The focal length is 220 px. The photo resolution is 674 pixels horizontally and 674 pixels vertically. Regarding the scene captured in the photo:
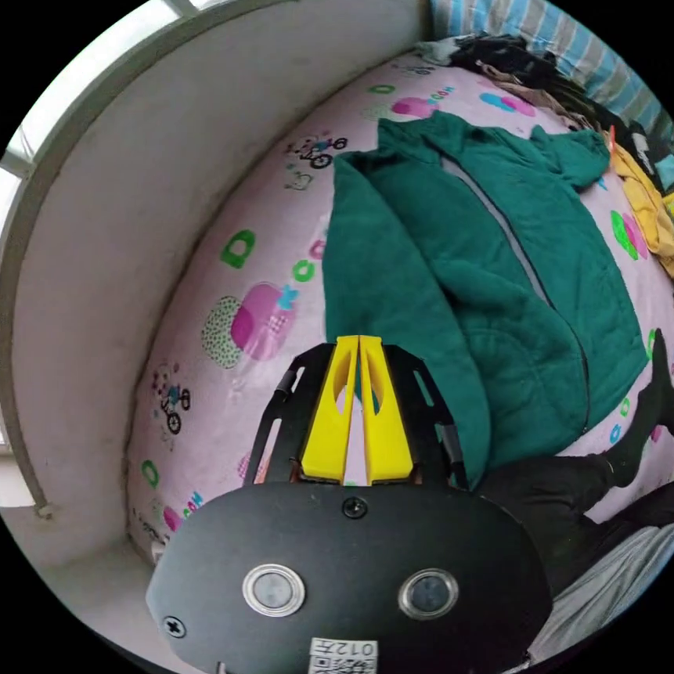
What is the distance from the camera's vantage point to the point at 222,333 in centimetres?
43.8

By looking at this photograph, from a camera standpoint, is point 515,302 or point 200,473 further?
point 200,473

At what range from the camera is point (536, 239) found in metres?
0.281

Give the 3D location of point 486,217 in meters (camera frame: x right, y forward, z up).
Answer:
(0.266, 0.308, 0.219)

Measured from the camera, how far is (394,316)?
1.038 ft

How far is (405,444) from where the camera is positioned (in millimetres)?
68

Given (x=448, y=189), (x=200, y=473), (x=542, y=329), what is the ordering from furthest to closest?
(x=200, y=473) > (x=448, y=189) > (x=542, y=329)

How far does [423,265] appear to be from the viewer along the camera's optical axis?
0.292 meters

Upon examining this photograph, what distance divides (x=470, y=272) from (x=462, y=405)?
203 mm

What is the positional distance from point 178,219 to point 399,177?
0.508 m

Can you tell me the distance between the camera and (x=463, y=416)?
28.3cm

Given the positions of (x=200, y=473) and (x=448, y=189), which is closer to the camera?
(x=448, y=189)

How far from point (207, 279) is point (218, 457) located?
41.2 cm

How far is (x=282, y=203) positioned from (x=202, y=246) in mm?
243

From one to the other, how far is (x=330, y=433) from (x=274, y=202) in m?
0.525

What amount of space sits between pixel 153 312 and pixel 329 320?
1.650ft

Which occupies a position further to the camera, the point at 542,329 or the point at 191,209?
the point at 191,209

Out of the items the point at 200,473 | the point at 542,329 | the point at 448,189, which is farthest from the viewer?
the point at 200,473

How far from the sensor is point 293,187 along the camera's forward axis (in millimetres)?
437

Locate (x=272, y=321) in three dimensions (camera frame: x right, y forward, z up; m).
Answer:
(-0.121, 0.408, 0.030)

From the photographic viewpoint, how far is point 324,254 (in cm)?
34.9

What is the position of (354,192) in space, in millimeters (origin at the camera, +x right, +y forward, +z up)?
(26, 324, 240)

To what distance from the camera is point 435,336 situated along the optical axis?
296 mm
